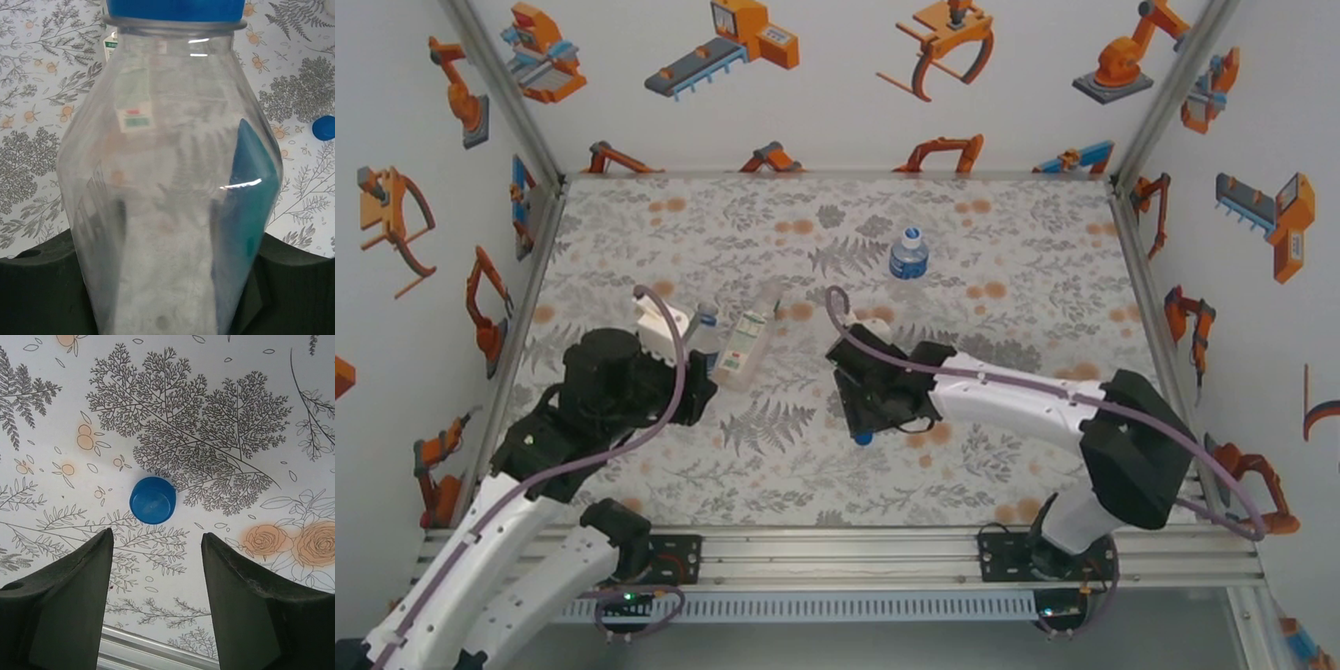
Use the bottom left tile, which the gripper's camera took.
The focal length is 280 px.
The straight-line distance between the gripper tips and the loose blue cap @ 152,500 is 3.3 cm.
